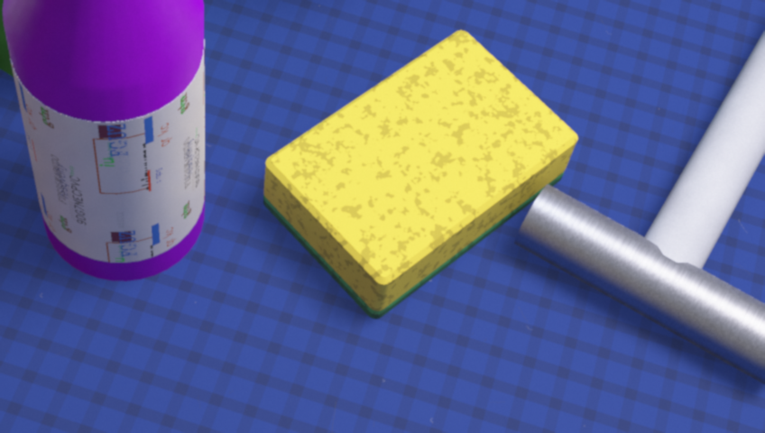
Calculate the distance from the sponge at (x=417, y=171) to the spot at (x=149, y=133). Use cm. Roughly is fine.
12 cm

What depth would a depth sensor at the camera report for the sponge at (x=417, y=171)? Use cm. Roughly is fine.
53 cm

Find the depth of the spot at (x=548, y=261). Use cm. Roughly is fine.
54 cm

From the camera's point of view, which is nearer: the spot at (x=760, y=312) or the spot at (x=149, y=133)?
The spot at (x=149, y=133)

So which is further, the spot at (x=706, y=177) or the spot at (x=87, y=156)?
The spot at (x=706, y=177)

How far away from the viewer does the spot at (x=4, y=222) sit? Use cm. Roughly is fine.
53 cm

